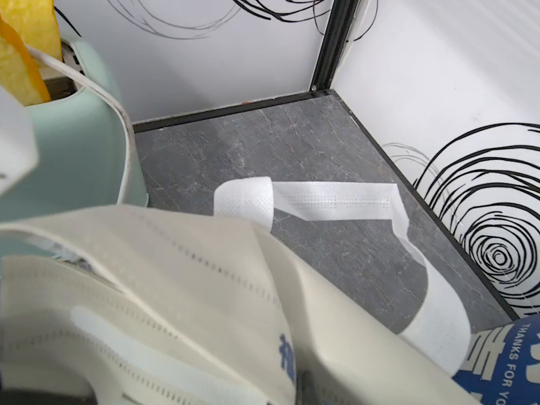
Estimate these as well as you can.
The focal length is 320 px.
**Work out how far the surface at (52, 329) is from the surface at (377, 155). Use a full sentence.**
distance from the surface at (52, 329) to the surface at (377, 155) is roughly 50.5 cm

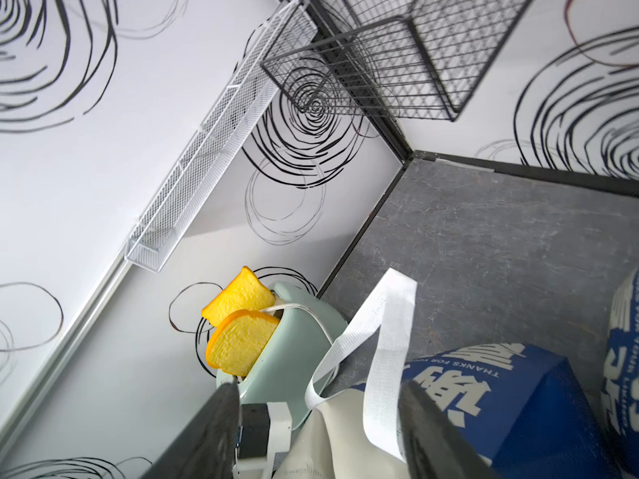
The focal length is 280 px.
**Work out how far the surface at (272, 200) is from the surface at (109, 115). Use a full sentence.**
distance from the surface at (272, 200) to the surface at (109, 115) is roughly 30.3 cm

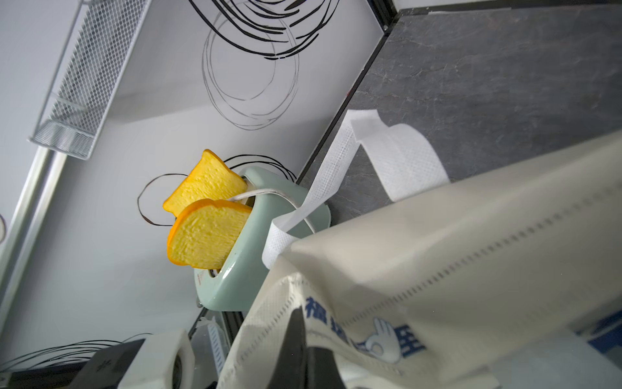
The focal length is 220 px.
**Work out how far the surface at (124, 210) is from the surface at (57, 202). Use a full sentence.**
distance from the surface at (124, 210) to the surface at (57, 202) is roughly 8.7 cm

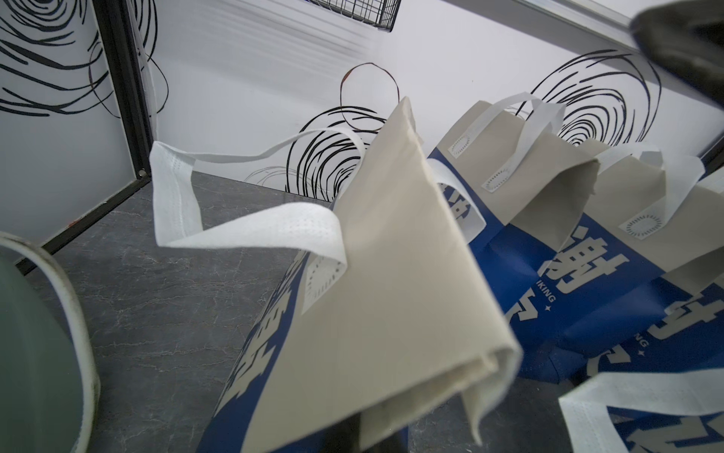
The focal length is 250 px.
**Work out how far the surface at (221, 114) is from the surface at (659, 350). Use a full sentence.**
distance from the surface at (221, 114) to the surface at (659, 350) is roughly 74.1 cm

